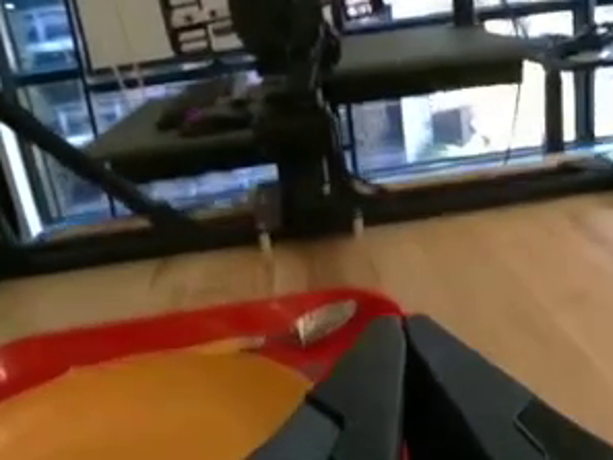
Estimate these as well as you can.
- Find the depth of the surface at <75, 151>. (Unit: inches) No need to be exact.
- 31 inches from the camera.
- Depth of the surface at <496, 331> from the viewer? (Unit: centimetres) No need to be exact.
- Estimated at 52 centimetres.
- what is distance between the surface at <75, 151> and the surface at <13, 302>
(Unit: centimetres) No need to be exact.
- Looks like 18 centimetres.
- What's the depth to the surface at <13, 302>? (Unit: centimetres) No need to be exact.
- Around 73 centimetres.
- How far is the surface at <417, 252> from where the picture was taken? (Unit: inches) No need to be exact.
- 27 inches or so.
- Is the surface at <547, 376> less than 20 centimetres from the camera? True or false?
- false
